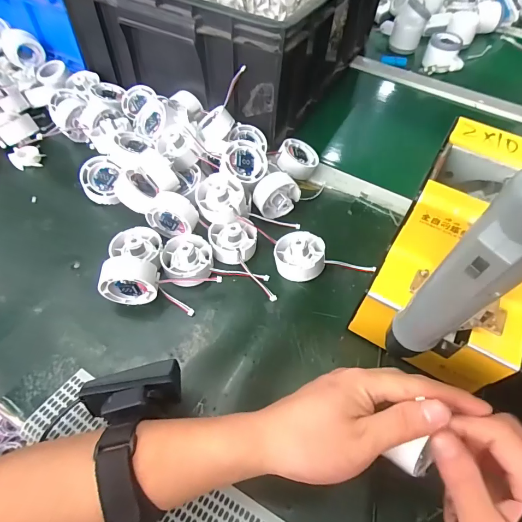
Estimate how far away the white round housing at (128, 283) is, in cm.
35.5
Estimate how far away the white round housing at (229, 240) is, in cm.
40.7
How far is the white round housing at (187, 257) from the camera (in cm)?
38.6
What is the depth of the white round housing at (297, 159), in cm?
48.7
